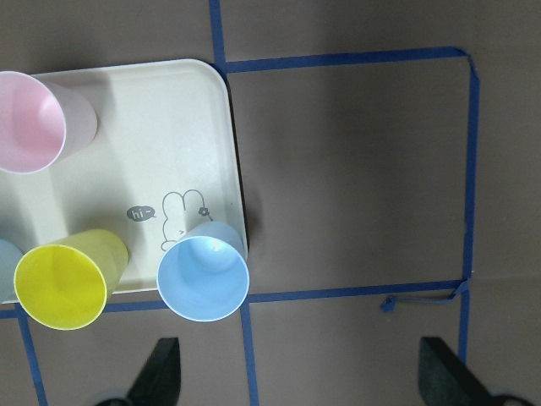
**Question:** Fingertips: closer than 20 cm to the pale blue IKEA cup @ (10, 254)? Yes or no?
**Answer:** no

